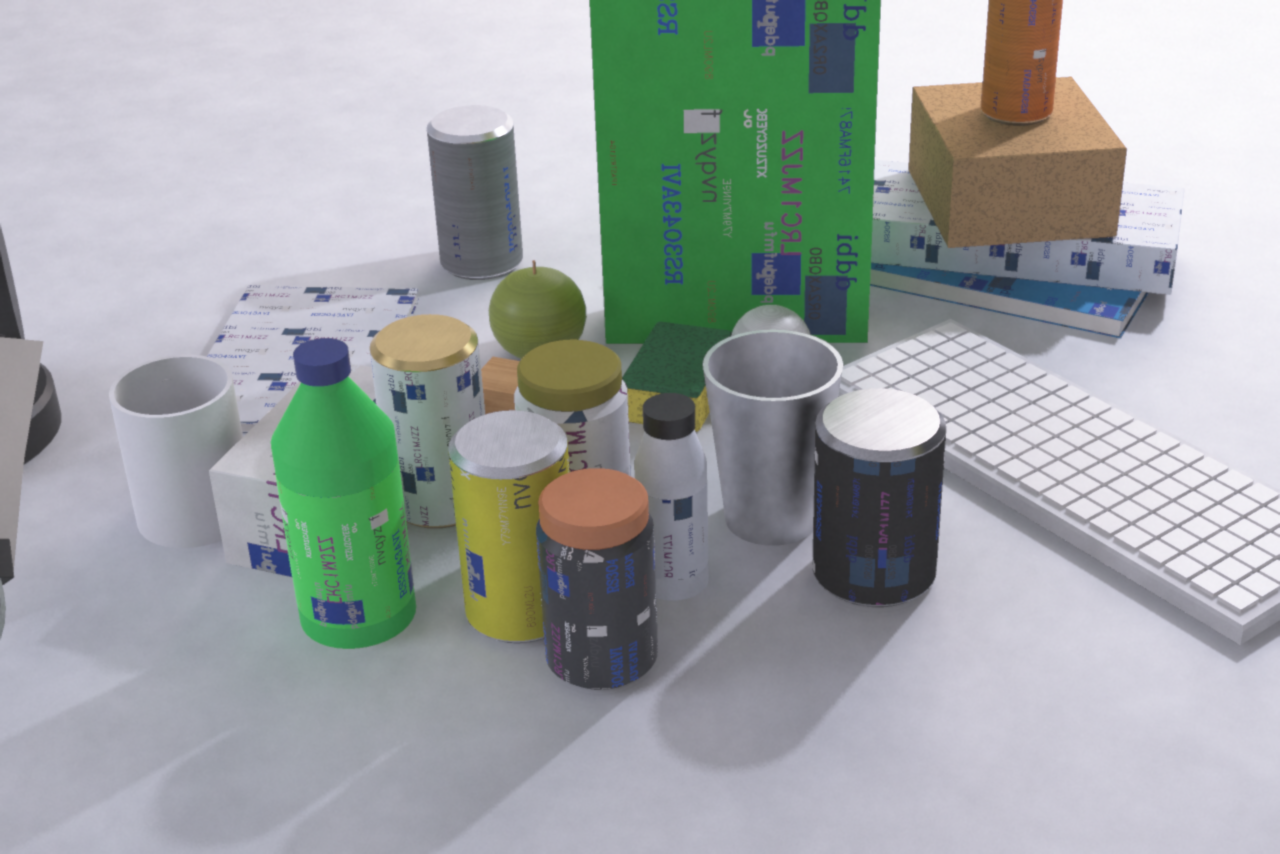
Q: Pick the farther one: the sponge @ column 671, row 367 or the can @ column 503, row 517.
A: The sponge, I'd say.
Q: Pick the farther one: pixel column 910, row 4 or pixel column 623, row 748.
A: Pixel column 910, row 4, I'd say.
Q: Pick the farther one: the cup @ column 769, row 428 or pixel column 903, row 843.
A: The cup @ column 769, row 428, I'd say.
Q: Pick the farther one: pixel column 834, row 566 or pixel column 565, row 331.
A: Pixel column 565, row 331, I'd say.
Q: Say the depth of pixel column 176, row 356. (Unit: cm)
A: Pixel column 176, row 356 sits about 115.9 cm away.
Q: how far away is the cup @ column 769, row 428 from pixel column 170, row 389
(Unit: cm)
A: About 38.6 cm apart.
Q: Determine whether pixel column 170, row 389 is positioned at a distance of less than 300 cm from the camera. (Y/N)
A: Y
